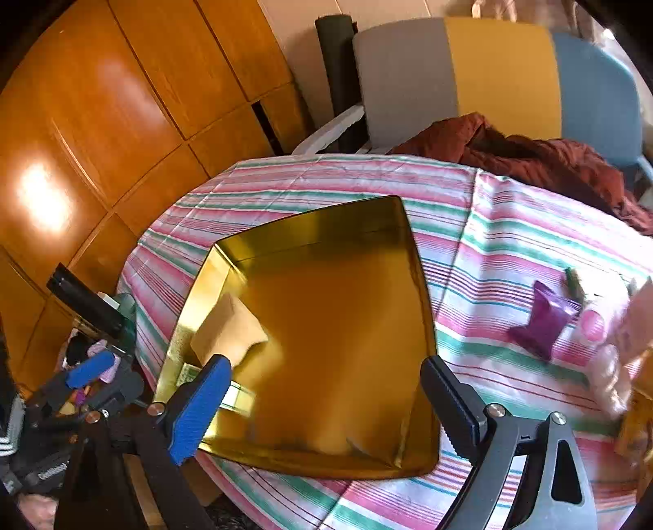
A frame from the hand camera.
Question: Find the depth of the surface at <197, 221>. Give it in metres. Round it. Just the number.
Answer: 0.57

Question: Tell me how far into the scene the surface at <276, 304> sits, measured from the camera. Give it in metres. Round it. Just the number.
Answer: 0.30

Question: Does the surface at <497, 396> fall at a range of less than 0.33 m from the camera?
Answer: Yes.

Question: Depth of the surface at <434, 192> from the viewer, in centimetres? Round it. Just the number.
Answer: 33

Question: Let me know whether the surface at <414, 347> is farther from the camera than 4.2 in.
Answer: Yes.

